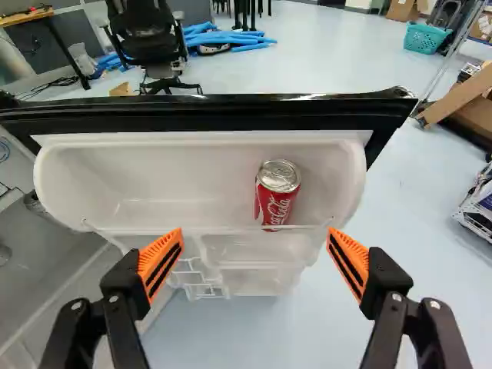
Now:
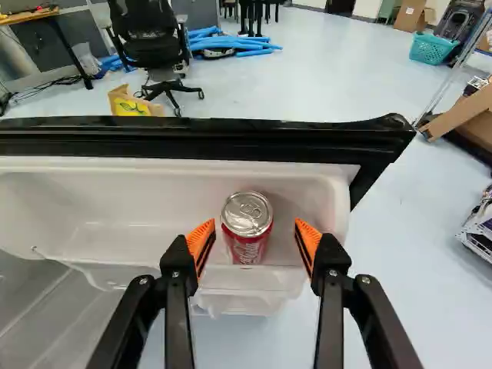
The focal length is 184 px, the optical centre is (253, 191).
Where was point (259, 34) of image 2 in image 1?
[253, 29]
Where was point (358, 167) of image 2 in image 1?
[371, 132]
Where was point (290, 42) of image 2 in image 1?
[285, 35]
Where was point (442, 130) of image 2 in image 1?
[437, 117]
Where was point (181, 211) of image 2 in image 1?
[213, 184]
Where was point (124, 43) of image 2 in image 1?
[122, 41]
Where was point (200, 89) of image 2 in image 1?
[198, 85]
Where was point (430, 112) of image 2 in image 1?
[426, 100]
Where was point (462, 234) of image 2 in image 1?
[459, 213]
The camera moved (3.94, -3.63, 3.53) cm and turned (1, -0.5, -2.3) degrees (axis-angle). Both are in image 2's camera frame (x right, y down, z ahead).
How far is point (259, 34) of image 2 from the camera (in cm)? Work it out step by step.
In image 1: (253, 29)
Lens distortion: small
Without the rotation = (253, 29) rotated by (-1, 0.5, 2.3) degrees = (261, 35)
Parallax in x = 261 − 259 = 2 px, too small to triangulate
Depth ≈ 305.3 cm
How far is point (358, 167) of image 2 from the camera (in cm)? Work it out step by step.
In image 1: (371, 132)
Lens distortion: small
Without the rotation = (371, 132) rotated by (-1, 0.5, 2.3) degrees = (375, 140)
Parallax in y = 140 − 167 = -27 px
Pixels from centre = 140 − 191 = -51 px
Depth = (focal length × move down − pixels from centre × move ahead) / parallax = (184 × (-3.63) − (-51) × 3.53) / (-27) = (-667.92 − (-180.03)) / (-27) = -487.89 / (-27) = 18.1 cm
